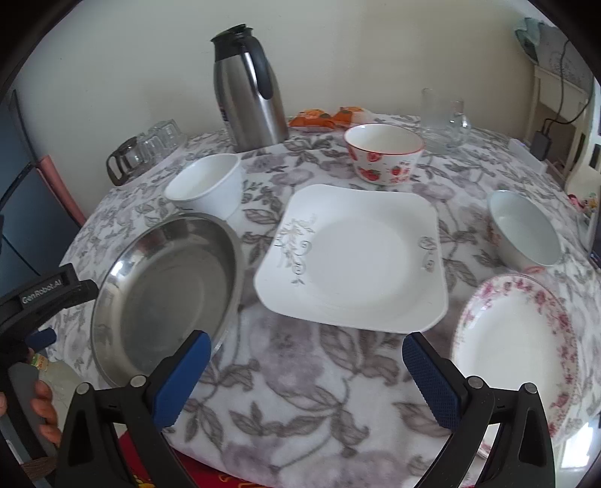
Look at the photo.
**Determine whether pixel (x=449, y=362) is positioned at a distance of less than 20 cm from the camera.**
Yes.

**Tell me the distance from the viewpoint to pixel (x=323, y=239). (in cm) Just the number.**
25.1

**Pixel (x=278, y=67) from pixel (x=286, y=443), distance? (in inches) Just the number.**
28.3

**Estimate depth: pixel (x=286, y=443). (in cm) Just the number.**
14.0

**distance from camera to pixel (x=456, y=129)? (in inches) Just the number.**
11.2

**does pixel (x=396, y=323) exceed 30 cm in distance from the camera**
No.

